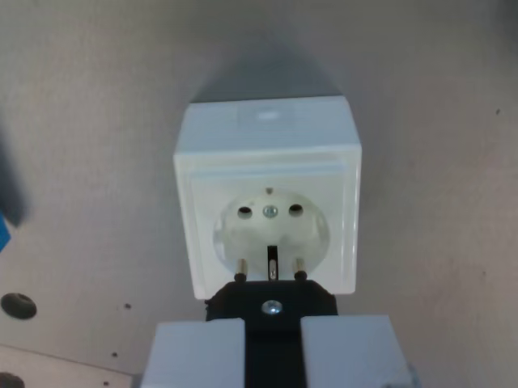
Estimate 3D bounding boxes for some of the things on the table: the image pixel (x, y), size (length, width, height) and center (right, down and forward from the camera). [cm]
white power socket: [252, 176]; [5.9, 5.9, 5.1]; [0.4, -0.1, 18.7] cm

